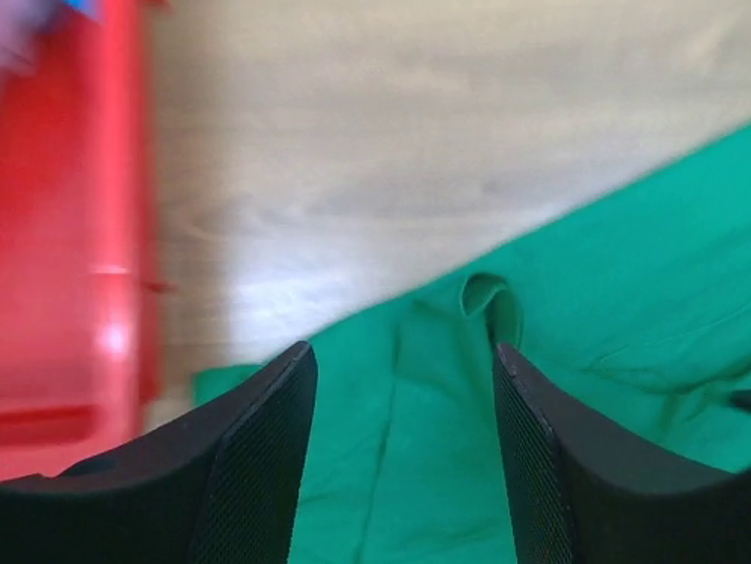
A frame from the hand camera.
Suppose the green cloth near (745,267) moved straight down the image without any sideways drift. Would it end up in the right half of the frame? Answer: yes
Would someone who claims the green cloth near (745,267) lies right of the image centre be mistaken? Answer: no
